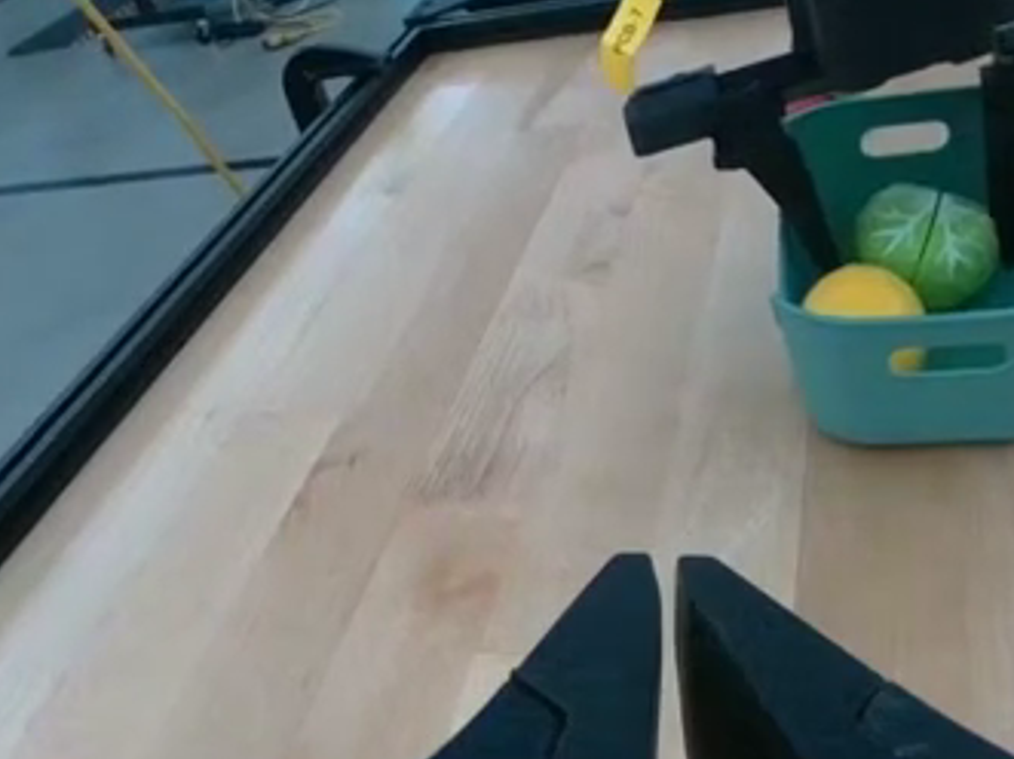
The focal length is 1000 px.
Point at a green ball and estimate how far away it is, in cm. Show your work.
Pixel: (923, 231)
Opposite edges: (874, 198), (987, 282)
Size in the image = √((987 - 874)² + (282 - 198)²) = 141 px
Physical size ≈ 5.2 cm
Depth = focal length × physical size / size in the image = 1000 × 5.2 / 141 = 36.9 cm
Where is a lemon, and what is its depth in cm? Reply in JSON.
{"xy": [862, 292], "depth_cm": 33.3}
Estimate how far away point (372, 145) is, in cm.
63.7
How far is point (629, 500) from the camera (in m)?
0.34
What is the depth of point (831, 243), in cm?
36.1
